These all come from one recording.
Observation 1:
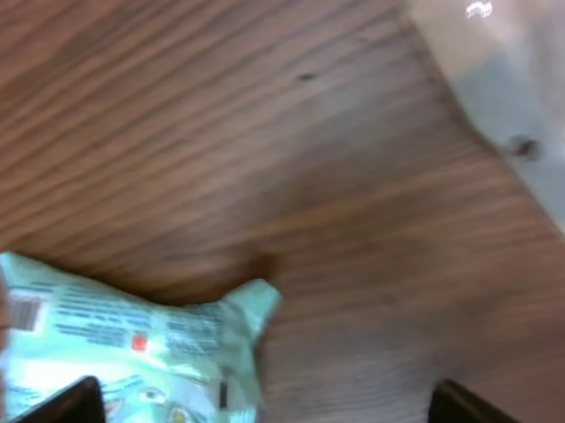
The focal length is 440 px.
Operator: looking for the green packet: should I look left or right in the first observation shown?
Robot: Left
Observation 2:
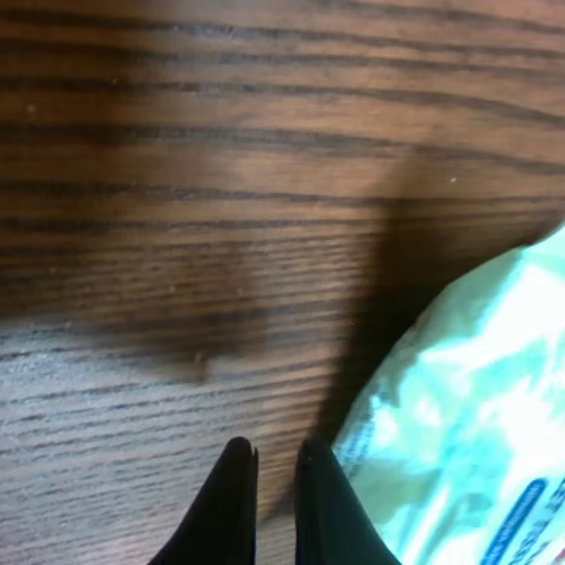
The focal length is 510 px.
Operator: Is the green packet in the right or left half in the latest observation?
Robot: Right
